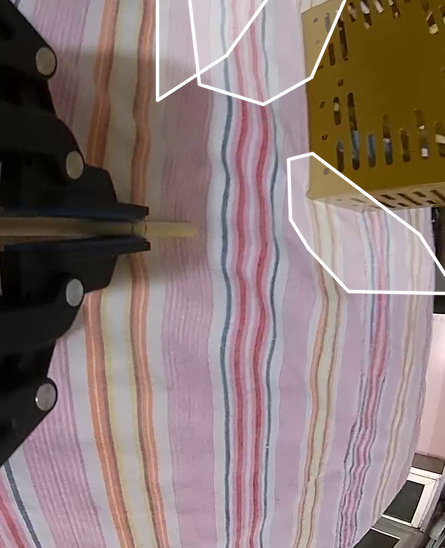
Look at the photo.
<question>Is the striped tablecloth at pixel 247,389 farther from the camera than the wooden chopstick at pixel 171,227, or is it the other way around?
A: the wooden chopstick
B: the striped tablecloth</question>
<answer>B</answer>
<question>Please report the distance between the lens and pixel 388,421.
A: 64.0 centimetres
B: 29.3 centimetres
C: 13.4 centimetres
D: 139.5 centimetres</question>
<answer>B</answer>
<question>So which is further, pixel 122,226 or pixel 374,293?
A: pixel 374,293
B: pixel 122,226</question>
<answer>A</answer>
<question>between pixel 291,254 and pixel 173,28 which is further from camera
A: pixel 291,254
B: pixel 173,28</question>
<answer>A</answer>
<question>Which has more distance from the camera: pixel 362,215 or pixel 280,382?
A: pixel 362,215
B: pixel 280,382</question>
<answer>A</answer>
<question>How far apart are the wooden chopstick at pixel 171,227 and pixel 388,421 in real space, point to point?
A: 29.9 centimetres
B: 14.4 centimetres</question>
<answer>A</answer>
